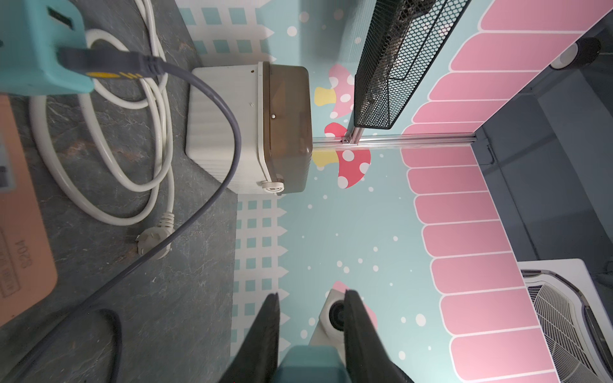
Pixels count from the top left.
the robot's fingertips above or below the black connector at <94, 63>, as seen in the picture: below
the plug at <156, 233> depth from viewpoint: 242 mm
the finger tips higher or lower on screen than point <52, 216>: lower
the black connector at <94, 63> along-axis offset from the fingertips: 49 mm
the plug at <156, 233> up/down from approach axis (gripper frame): down 66 mm
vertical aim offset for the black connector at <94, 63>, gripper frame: up 91 mm
